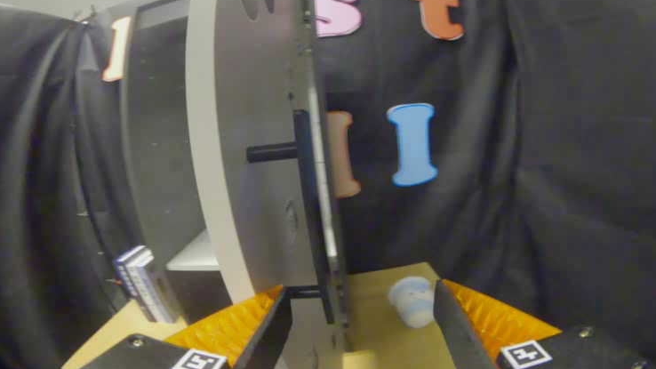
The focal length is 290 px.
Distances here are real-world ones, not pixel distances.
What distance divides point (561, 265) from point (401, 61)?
37.77 inches

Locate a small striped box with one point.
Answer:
(140,280)

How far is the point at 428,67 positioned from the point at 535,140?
0.473 metres

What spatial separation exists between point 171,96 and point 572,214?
1209 millimetres

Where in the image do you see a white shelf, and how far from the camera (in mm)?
(196, 255), 577 mm

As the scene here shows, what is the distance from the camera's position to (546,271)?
779mm

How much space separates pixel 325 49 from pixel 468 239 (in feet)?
3.019

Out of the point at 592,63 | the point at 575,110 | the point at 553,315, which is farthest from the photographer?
the point at 553,315

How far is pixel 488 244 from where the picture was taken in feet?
3.273

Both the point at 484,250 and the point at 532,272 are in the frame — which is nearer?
the point at 532,272

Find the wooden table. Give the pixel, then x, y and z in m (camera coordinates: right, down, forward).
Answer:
(389,368), at (0.122, 0.475, 0.517)

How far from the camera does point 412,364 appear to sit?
515mm

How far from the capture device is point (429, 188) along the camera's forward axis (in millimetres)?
938

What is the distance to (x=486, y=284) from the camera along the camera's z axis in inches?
41.08

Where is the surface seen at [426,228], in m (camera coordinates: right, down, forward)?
(0.342, 0.178, 0.972)

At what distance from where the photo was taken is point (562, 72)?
2.059 ft

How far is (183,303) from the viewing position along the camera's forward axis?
1.807 ft

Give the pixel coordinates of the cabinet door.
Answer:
(238,138)

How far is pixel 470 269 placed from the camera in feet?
3.358

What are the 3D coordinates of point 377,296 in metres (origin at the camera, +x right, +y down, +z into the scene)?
(0.142, 0.394, 0.821)

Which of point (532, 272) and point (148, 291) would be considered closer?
point (148, 291)
